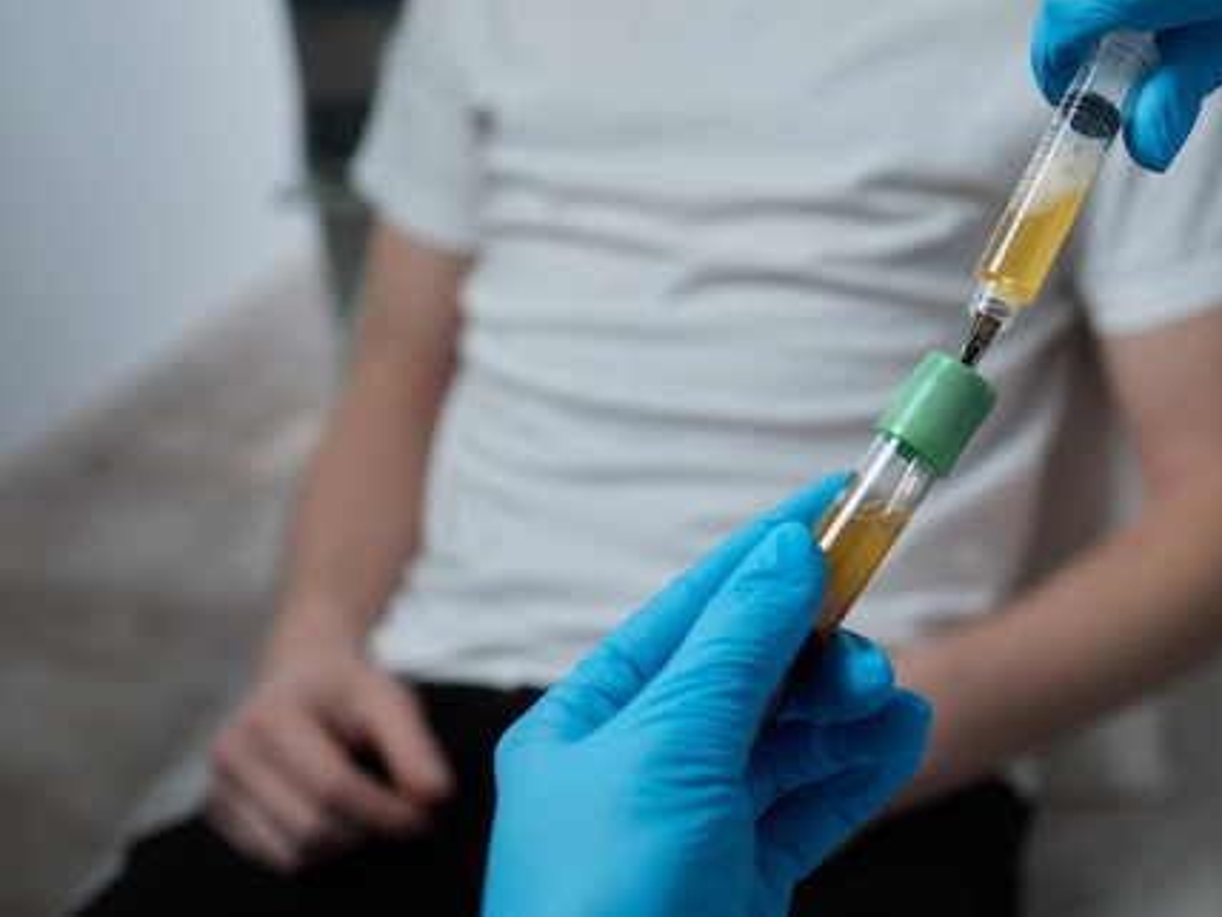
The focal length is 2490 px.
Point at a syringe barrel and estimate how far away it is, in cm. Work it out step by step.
Pixel: (1060, 175)
Edges: (986, 315), (1134, 32)
Apparent size = √((1134 - 986)² + (315 - 32)²) = 319 px
True size ≈ 5.9 cm
Depth = focal length · true size / apparent size = 2490 · 5.9 / 319 = 46.1 cm
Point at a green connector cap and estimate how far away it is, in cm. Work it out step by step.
Pixel: (937, 412)
Edges: (915, 455), (966, 367)
Apparent size = √((966 - 915)² + (455 - 367)²) = 102 px
True size ≈ 1.8 cm
Depth = focal length · true size / apparent size = 2490 · 1.8 / 102 = 43.9 cm
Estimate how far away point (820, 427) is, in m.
0.615
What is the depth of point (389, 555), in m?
0.667
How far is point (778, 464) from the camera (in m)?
0.616
